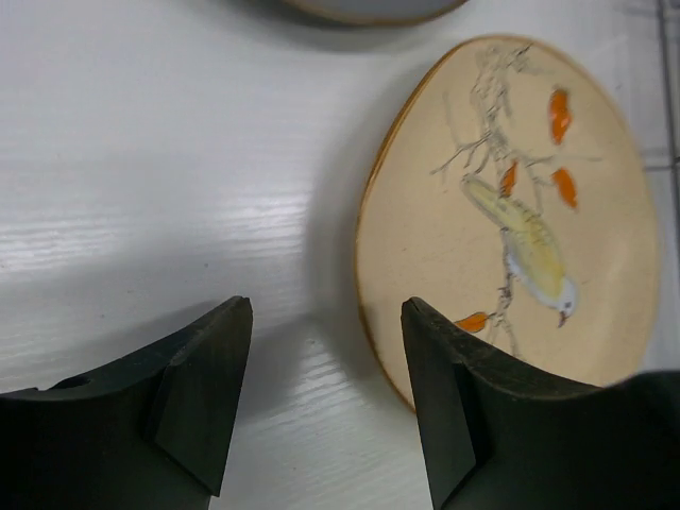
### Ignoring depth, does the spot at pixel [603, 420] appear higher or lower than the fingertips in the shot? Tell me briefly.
In the shot, the spot at pixel [603, 420] appears lower than the fingertips.

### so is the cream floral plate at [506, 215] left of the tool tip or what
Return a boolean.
false

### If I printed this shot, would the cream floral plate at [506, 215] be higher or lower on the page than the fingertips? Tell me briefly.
The cream floral plate at [506, 215] is higher in the shot.

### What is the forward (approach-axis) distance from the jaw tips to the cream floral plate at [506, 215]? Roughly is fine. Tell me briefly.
7 cm forward.

